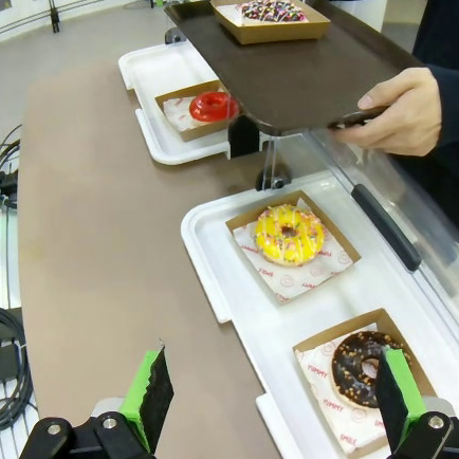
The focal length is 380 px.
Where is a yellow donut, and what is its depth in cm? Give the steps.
Location: (289, 233)
Edge pixels: (255, 235), (323, 235)
Apparent size = 323 - 255 = 68 px
Physical size: about 9.2 cm
Depth = focal length * physical size / apparent size = 380 * 9.2 / 68 = 51.4 cm
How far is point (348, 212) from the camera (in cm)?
57.2
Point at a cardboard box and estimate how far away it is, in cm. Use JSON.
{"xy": [262, 32], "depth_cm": 46.3}
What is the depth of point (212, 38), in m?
0.48
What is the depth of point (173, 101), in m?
0.69
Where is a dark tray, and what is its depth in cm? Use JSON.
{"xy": [293, 86], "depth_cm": 41.6}
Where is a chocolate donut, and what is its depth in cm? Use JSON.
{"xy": [364, 345], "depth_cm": 42.3}
